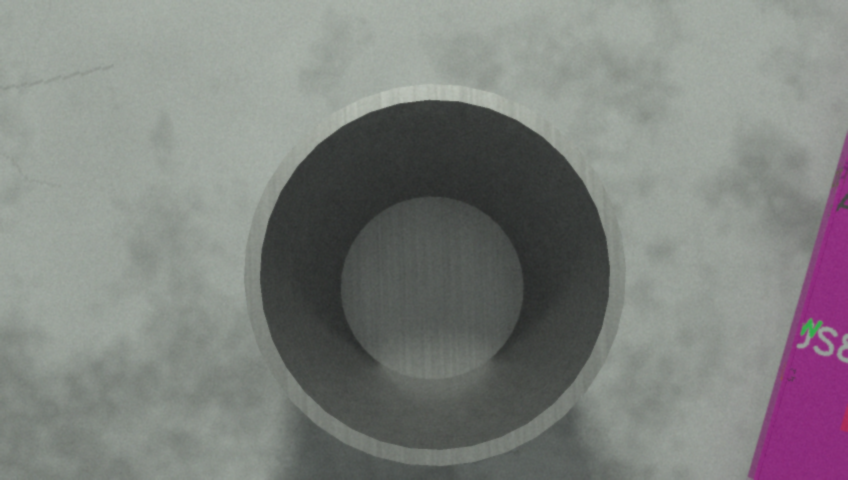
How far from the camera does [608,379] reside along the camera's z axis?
1.476 feet

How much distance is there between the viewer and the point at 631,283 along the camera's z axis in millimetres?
451

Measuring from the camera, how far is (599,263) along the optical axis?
1.166ft

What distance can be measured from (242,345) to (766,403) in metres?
0.130

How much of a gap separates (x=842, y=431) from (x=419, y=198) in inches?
4.57

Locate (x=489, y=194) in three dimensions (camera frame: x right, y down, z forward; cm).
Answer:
(1.5, -1.1, 42.4)

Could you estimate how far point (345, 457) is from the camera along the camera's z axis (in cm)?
44.9

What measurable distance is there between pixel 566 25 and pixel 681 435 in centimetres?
10.5

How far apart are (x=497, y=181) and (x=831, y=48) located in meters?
0.103

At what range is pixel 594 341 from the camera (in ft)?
1.140

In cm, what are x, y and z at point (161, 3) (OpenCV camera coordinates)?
(-6.5, -5.9, 45.5)

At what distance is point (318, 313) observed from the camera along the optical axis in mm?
408

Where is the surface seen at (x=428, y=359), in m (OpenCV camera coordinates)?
(0.001, 0.029, 0.446)

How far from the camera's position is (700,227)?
1.482ft

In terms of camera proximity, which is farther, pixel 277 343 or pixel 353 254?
pixel 353 254

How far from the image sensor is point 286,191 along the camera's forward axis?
35.1 cm

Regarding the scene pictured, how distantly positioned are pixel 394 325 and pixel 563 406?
107 millimetres

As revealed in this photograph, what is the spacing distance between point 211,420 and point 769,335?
0.456 feet

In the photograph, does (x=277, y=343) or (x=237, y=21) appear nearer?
(x=277, y=343)

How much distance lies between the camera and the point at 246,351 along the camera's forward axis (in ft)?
1.477
